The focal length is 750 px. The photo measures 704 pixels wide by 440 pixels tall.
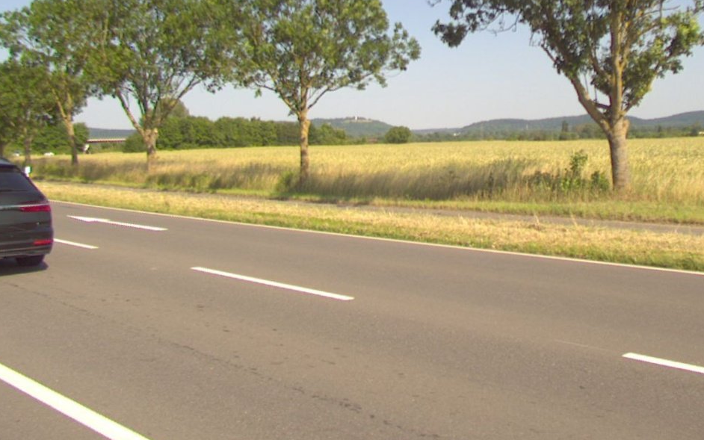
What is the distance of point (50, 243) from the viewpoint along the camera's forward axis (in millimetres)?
8994

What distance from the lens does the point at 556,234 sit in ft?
44.9

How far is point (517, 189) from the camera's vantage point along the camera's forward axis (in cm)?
2178

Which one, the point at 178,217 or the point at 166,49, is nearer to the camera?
the point at 178,217

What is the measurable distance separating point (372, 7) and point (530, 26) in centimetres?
1029

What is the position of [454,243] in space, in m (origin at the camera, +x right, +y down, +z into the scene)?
(1.68, 0.38, 12.19)

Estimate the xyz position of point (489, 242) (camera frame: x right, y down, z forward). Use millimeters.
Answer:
(2200, 344, 11762)

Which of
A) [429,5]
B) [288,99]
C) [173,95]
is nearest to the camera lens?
[429,5]

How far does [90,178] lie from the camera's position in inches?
1889

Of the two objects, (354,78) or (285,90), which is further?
(285,90)

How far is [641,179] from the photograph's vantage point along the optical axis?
21508 mm

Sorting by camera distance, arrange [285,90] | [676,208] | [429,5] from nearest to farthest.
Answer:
[676,208], [429,5], [285,90]

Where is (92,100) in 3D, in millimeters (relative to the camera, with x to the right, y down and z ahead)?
(-18682, -8517, 55443)

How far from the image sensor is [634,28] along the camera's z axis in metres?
18.0

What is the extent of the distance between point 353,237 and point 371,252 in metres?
2.06

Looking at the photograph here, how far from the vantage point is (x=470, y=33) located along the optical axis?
19.6m

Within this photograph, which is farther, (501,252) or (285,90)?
(285,90)

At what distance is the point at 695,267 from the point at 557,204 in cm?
1085

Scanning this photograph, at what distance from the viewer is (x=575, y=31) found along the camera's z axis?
698 inches

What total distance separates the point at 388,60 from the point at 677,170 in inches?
503

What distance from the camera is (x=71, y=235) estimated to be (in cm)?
922

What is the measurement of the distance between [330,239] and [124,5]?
3537 cm

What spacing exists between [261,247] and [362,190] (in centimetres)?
1513
